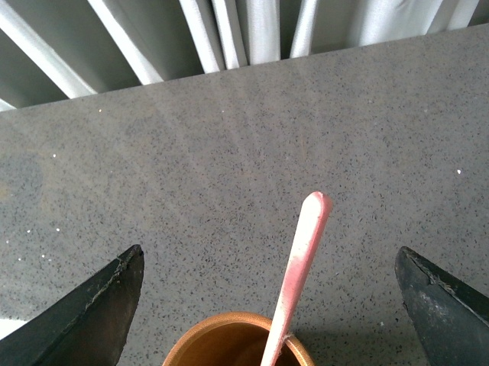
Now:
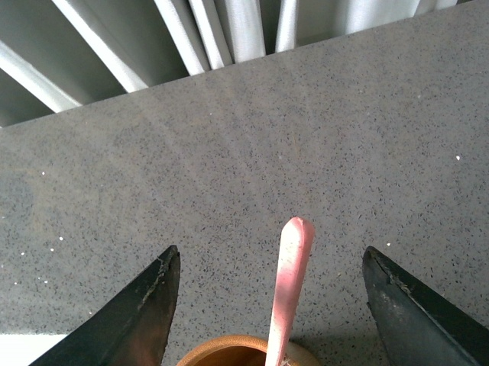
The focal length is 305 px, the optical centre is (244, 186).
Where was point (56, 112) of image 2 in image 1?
[71, 98]
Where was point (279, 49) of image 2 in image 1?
[293, 55]
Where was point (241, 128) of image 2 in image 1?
[252, 127]
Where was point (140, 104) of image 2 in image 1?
[154, 97]
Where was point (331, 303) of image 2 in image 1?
[327, 300]
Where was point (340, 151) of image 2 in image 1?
[346, 156]
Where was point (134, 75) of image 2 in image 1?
[151, 68]
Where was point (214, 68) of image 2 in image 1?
[229, 68]
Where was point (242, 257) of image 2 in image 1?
[244, 250]
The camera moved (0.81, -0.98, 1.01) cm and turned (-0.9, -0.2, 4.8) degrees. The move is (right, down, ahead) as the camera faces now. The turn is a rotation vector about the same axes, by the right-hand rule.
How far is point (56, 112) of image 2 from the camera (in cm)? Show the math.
Same point in image 1: (71, 98)
Lens distortion: small
Corrected for the turn = (71, 98) rotated by (0.9, 0.2, -4.8) degrees = (65, 108)
Parallax in x = 65 - 56 = 9 px, too small to triangulate
Depth ≈ 48.0 cm
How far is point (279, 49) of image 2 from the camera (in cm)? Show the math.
Same point in image 1: (293, 55)
Lens distortion: small
Corrected for the turn = (293, 55) rotated by (0.9, 0.2, -4.8) degrees = (283, 45)
Parallax in x = 283 - 279 = 4 px, too small to triangulate
Depth ≈ 41.3 cm
